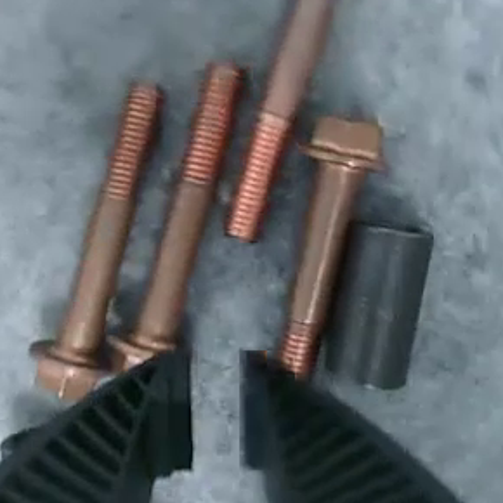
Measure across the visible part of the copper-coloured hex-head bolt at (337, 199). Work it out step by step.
Real size ≈ 4.8 cm
Edge pixels: (320, 337), (347, 120)
Size in the image = √((347 - 320)² + (337 - 120)²) = 219 px
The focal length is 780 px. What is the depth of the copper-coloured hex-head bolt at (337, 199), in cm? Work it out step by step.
Depth = focal length × real size / size in the image = 780 × 4.8 / 219 = 17.1 cm
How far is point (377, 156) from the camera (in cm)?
16.4
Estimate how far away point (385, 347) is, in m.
0.164
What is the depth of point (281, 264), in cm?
18.2
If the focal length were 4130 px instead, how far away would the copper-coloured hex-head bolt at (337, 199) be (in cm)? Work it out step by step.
Depth = focal length × real size / size in the image = 4130 × 4.8 / 219 = 90.5 cm
